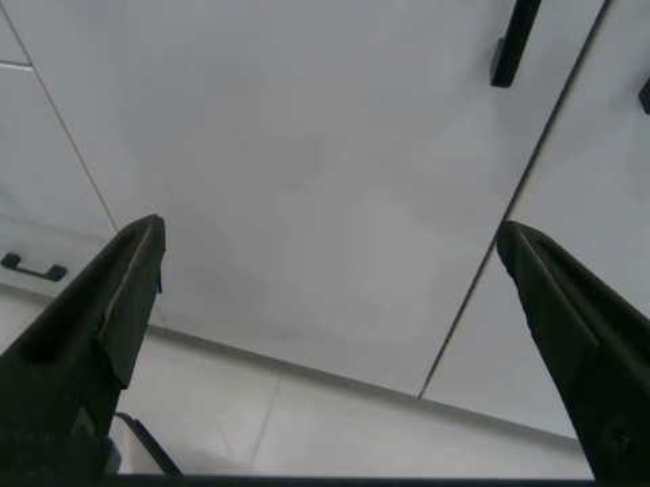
Operator: Which has the larger depth value, the spot at pixel (x=100, y=173) or the spot at pixel (x=8, y=52)?
Robot: spot at pixel (x=100, y=173)
Operator: what depth is the spot at pixel (x=327, y=91) at
I need it in millimeters. Just the number.
Robot: 306
Operator: is the spot at pixel (x=379, y=374) further away than 400 millimeters from cam
Reply YES or NO.
Robot: YES
Operator: Give me the depth of the spot at pixel (x=169, y=96). I need it in millimeters. Just the number.
Robot: 341
Operator: checking depth order, the spot at pixel (x=467, y=188) or the spot at pixel (x=459, y=463) nearer the camera?
Robot: spot at pixel (x=467, y=188)
Operator: What distance is there between the spot at pixel (x=8, y=52) and the spot at pixel (x=169, y=96) (millimeters)? Just the number.
Robot: 141
